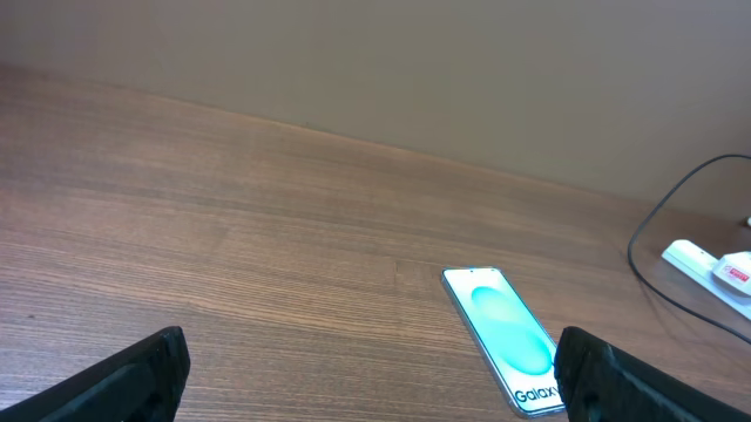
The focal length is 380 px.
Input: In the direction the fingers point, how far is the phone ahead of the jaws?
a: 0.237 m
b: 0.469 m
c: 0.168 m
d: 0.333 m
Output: c
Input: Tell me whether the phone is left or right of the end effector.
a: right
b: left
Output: a
